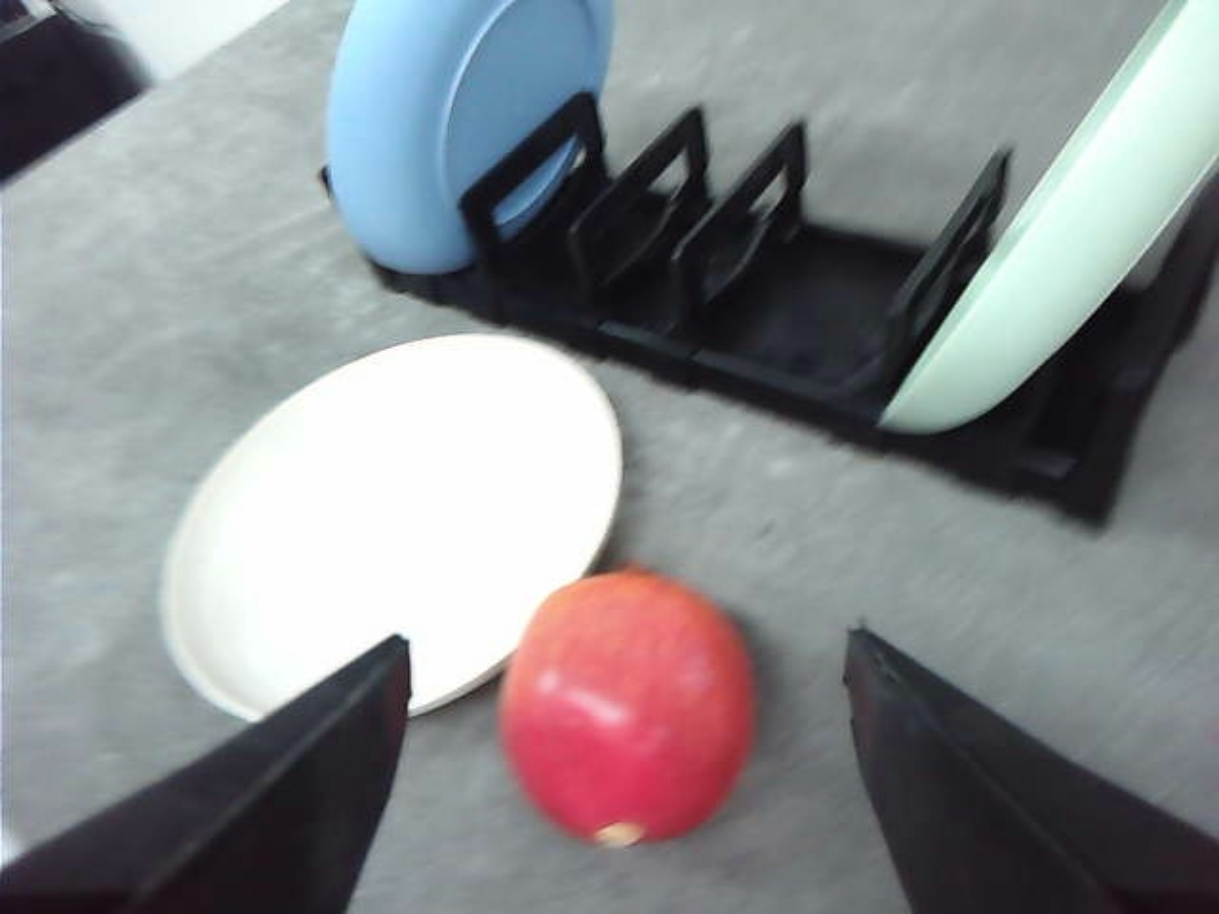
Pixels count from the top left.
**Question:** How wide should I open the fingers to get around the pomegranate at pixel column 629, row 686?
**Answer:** 0.073 m

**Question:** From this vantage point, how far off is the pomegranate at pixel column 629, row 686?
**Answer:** 0.238 m

